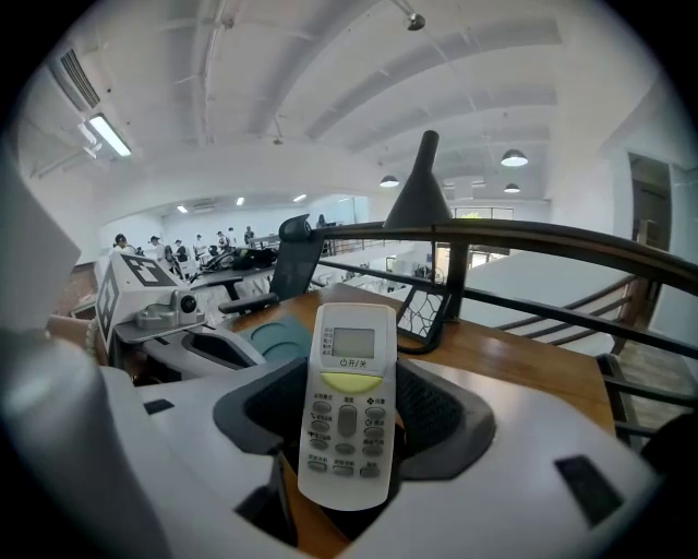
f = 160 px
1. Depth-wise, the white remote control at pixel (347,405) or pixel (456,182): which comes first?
The white remote control at pixel (347,405).
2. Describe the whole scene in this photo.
A fisheye view shows a white remote control held up close to the camera, with a wooden desk and a dark railing behind it. Beyond that is a bright, open indoor space with a white ceiling, hanging lights and several people in the distance on the left.
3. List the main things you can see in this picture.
Remote control, wooden desk, office chair, lamp, railing, ceiling lights, people
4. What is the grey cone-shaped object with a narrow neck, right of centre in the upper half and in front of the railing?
A lamp shade, likely a desk lamp
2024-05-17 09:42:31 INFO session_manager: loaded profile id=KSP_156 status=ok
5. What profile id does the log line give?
The profile id is KSP_156.
